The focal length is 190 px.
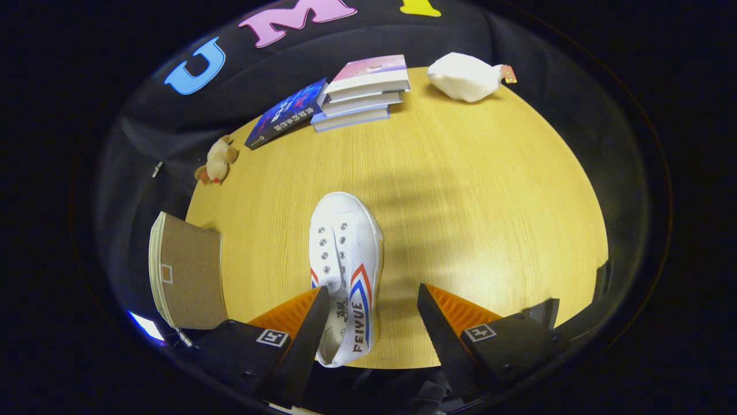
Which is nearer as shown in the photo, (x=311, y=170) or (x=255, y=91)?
(x=311, y=170)

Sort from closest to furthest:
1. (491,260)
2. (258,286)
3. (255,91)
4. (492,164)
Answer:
(491,260) < (492,164) < (258,286) < (255,91)

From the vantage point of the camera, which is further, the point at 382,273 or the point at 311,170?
the point at 311,170

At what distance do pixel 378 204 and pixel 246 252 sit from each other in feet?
0.906

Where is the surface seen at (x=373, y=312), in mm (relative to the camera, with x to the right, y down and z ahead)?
(0, 118, 174)

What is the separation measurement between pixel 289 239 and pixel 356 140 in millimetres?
229

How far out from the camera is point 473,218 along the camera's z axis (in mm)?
212

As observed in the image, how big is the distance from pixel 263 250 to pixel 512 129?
51.0 centimetres

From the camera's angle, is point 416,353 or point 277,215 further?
point 277,215

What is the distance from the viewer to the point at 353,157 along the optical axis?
30.5 centimetres

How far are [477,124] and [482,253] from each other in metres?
0.247

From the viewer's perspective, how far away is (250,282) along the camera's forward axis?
276mm

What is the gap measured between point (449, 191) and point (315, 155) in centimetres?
25.4

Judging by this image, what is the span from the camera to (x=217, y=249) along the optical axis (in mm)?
318

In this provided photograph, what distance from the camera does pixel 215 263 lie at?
11.75 inches

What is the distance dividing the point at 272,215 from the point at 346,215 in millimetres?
184

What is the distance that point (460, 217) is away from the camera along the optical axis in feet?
0.714

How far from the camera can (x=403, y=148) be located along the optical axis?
0.282 m

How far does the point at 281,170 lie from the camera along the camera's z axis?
352mm

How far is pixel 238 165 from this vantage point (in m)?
0.438

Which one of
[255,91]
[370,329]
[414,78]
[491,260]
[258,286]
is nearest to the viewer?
[370,329]

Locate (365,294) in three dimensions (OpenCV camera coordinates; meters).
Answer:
(-0.008, 0.091, 0.174)

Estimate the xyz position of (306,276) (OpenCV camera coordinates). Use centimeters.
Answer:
(-9.9, 10.3, 25.0)
